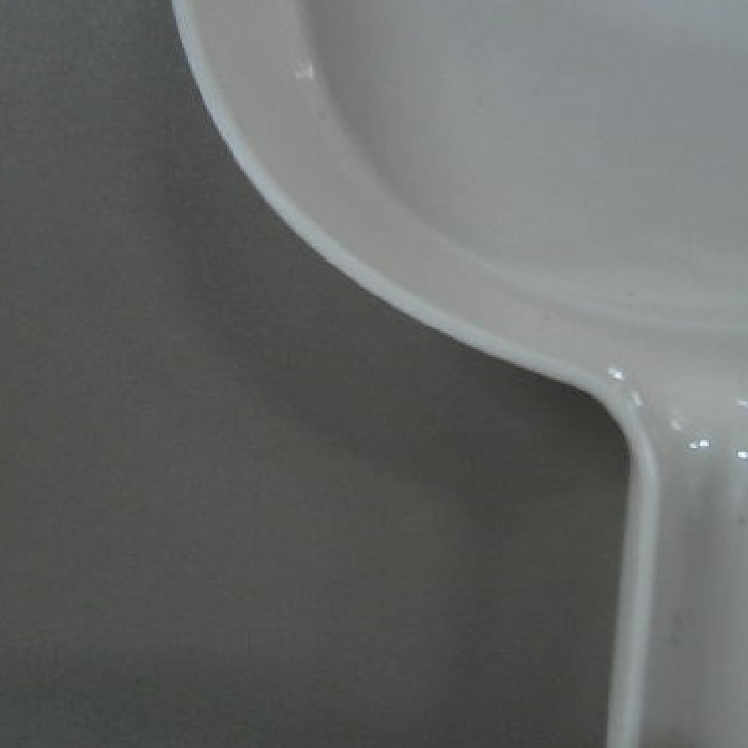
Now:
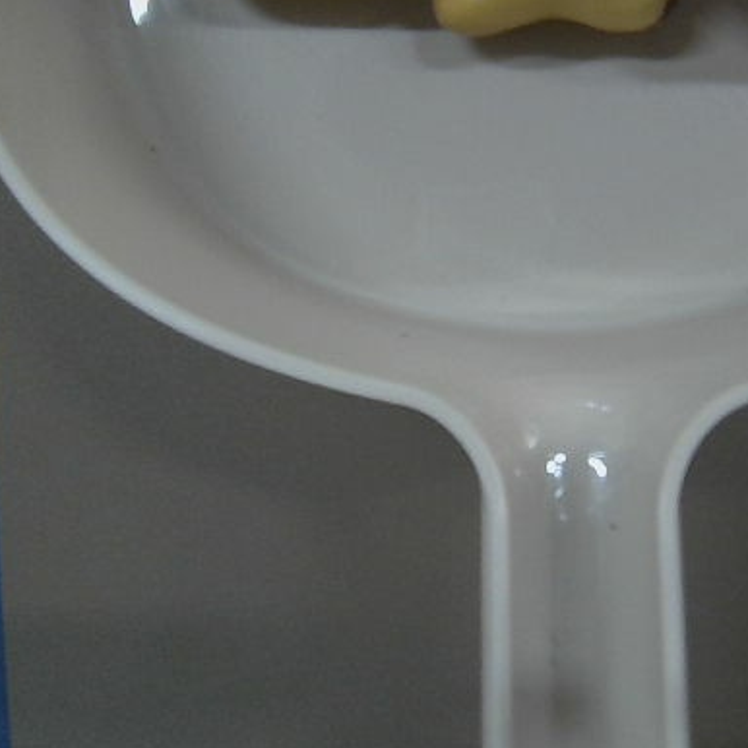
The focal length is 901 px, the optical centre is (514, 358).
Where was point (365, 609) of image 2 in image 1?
[305, 484]
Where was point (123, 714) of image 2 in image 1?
[46, 567]
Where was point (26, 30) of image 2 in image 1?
out of view
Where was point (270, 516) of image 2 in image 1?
[221, 375]
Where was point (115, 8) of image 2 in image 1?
out of view
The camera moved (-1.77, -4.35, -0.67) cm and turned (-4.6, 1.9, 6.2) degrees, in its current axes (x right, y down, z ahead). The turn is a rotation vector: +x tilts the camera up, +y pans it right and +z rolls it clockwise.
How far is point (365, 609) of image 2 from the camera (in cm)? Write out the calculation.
Same point in image 1: (305, 484)
Lens distortion: small
With the camera's turn undone = (305, 484) rotated by (4.6, -1.9, -6.2) degrees = (286, 435)
Parallax in y = 435 - 609 = -174 px
Pixels from centre = 435 - 358 = 77 px
Depth = (focal length * move down - pixels from centre * move ahead) / parallax = (901 * (-4.35) - 77 * (-0.67)) / (-174) = (-3919.35 - (-51.59)) / (-174) = -3867.76 / (-174) = 22.2 cm
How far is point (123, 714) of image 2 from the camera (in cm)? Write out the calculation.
Same point in image 1: (46, 567)
Lens distortion: small
With the camera's turn undone = (46, 567) rotated by (4.6, -1.9, -6.2) degrees = (38, 546)
Parallax in y = 546 - 714 = -168 px
Pixels from centre = 546 - 358 = 188 px
Depth = (focal length * move down - pixels from centre * move ahead) / parallax = (901 * (-4.35) - 188 * (-0.67)) / (-168) = (-3919.35 - (-125.96)) / (-168) = -3793.39 / (-168) = 22.6 cm
